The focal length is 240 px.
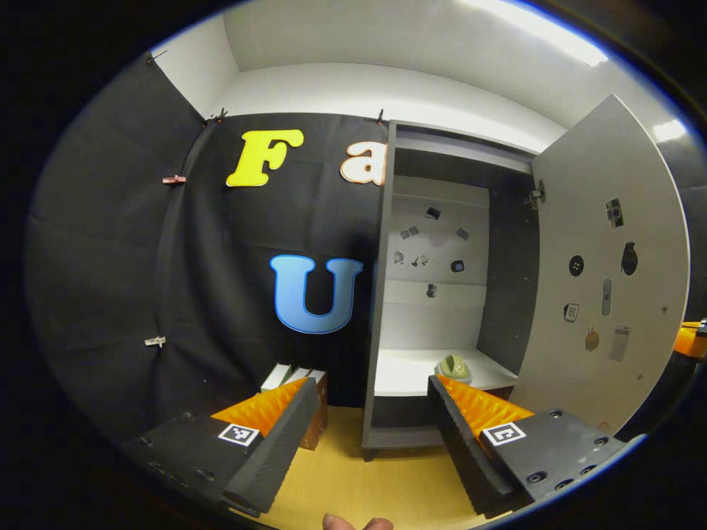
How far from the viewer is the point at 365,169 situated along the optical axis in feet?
2.79

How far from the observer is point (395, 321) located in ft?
2.27

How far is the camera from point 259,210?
0.80 meters

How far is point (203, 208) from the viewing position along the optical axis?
74.5cm

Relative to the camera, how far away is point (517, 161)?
0.44 meters

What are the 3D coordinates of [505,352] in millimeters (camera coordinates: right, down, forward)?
(399, 267, 490)

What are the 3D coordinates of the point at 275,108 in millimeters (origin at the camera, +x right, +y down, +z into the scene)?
(-391, -844, 844)

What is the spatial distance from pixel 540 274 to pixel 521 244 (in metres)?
0.13

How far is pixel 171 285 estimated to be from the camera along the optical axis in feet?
2.25

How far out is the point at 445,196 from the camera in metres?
0.71

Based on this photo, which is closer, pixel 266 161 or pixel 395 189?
pixel 395 189

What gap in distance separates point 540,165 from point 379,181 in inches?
23.02

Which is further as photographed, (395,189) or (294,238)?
(294,238)

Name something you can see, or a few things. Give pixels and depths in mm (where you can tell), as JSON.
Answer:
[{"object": "yellow table", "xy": [373, 478]}, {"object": "cabinet", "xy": [447, 294], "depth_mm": 687}, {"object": "white shelf", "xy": [403, 372], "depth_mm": 495}]

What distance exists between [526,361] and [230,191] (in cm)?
110.6

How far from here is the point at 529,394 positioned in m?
0.32

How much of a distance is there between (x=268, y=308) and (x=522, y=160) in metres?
0.95

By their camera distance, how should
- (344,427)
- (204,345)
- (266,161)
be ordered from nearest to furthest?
(344,427) < (204,345) < (266,161)
